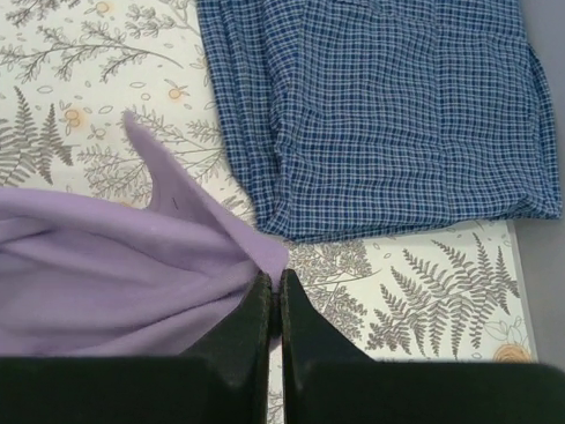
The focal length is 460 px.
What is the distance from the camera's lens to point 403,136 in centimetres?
37.2

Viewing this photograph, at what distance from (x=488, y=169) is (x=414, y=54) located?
0.12 m

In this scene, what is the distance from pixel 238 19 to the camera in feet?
1.25

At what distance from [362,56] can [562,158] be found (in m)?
0.20

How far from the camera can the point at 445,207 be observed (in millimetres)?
364

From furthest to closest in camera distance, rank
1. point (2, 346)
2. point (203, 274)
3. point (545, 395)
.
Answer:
point (2, 346), point (203, 274), point (545, 395)

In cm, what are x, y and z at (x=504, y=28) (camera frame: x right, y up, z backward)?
(20.4, 16.9, -41.8)

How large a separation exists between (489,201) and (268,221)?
7.10 inches

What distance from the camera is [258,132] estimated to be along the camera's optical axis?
1.193 feet

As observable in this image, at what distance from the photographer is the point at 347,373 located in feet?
0.11

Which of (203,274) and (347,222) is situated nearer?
(203,274)

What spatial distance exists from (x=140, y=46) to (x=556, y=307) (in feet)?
1.41

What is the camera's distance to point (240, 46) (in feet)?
1.21

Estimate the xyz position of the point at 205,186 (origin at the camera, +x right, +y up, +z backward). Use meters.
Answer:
(-0.060, 0.020, -0.352)

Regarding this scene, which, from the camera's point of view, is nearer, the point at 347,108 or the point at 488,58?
the point at 347,108

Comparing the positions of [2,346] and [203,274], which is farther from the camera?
[2,346]

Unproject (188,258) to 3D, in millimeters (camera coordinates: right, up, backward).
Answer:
(-38, -19, -182)

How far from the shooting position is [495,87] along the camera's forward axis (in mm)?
401

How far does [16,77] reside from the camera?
333 mm

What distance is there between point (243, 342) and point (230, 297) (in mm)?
83

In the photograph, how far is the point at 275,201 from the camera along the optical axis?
346 mm

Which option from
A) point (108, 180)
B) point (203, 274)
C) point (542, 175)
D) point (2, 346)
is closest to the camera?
point (203, 274)

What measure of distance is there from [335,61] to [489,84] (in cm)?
14.2
